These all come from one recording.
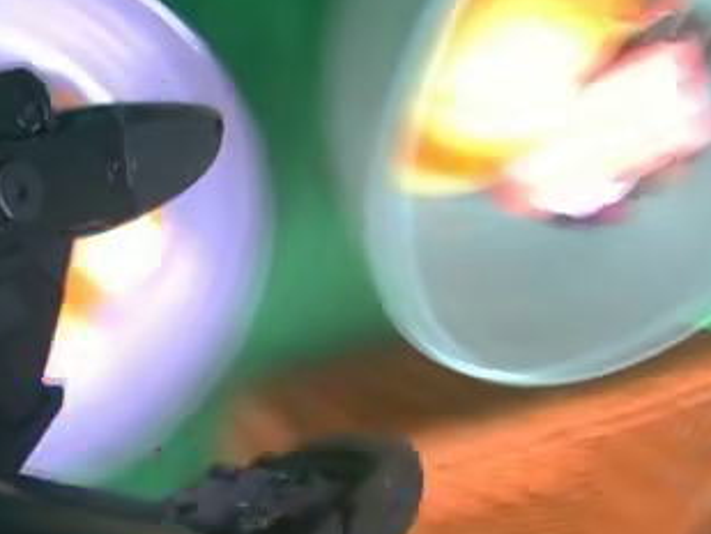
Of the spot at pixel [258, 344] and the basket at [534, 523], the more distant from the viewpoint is the basket at [534, 523].
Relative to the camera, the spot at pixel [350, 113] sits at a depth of 247 mm.
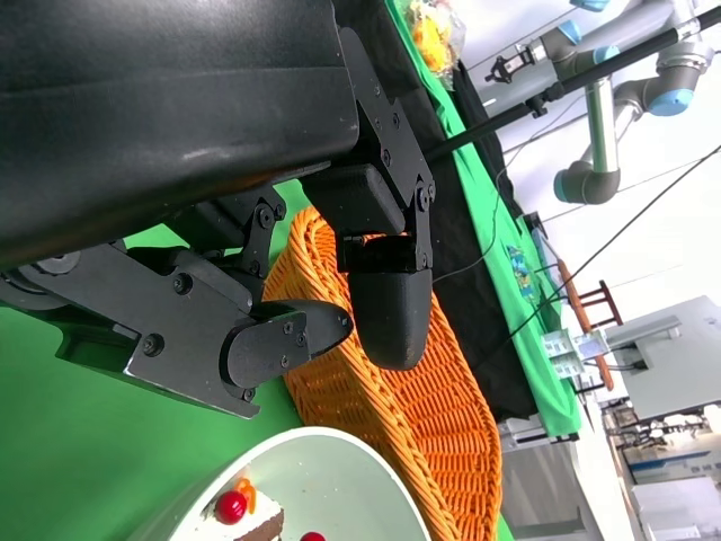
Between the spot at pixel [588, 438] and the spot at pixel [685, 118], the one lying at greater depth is the spot at pixel [685, 118].
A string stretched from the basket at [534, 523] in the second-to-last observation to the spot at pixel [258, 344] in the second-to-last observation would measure 224 mm.
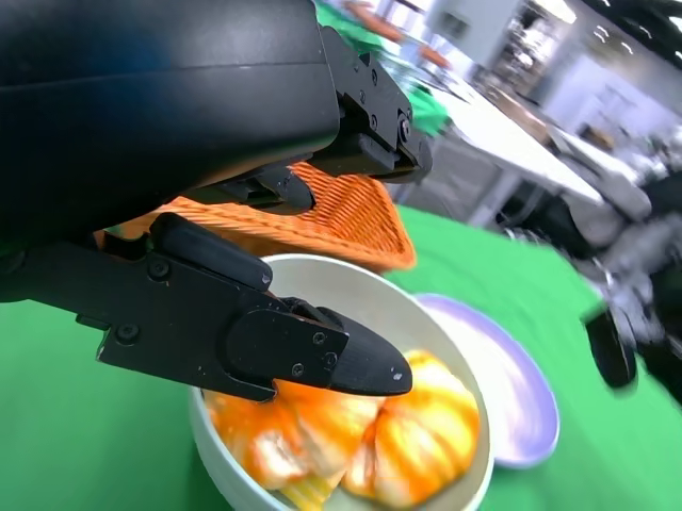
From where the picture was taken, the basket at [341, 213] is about 533 mm away.
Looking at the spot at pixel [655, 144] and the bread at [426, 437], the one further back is the spot at pixel [655, 144].
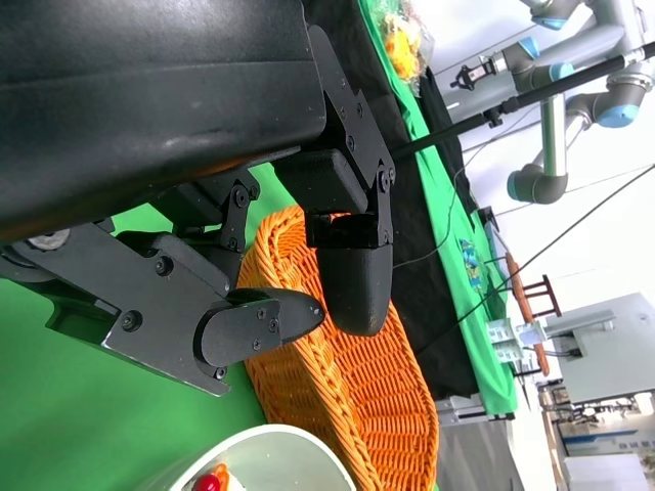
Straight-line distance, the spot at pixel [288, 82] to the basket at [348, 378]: 418 mm.
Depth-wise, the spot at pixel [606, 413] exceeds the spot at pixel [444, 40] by 2989 mm.
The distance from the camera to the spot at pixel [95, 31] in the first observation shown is 251 mm.
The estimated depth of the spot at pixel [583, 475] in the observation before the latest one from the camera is 433 mm.
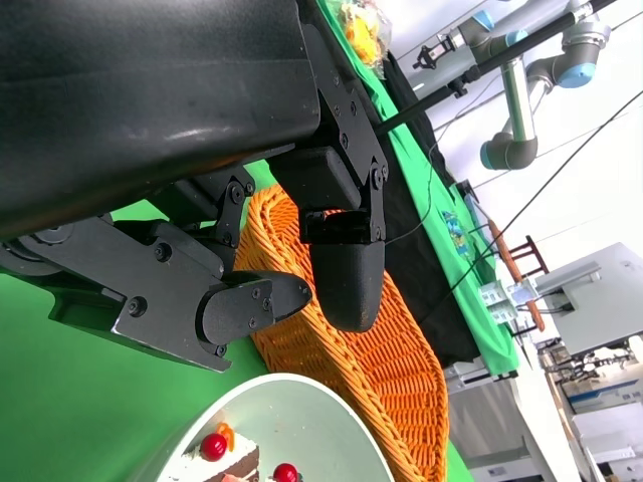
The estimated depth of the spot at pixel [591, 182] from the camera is 1811 mm.
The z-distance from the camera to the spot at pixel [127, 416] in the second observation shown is 236 mm.
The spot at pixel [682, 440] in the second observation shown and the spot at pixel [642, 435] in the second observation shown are 376 mm apart.
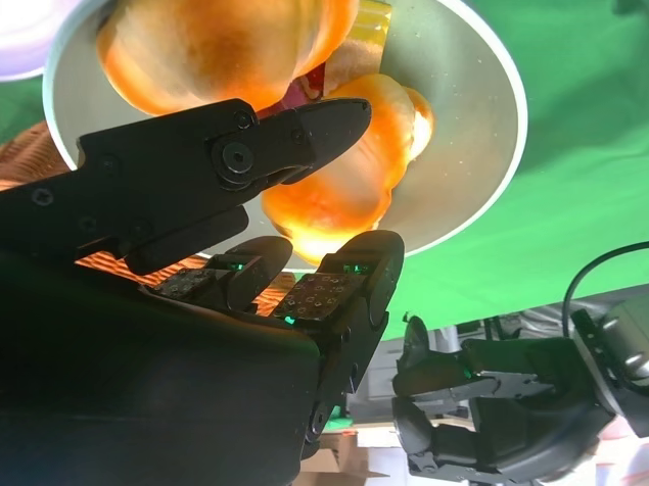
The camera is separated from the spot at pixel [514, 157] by 175 mm.
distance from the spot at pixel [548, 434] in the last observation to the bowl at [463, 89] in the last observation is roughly 214 mm
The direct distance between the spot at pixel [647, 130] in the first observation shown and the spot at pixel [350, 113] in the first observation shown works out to 102 mm.
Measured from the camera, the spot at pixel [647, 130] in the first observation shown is 292 mm away.
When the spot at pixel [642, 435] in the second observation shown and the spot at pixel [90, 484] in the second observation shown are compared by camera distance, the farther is the spot at pixel [642, 435] in the second observation shown.
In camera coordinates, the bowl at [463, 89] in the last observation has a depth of 205 mm.
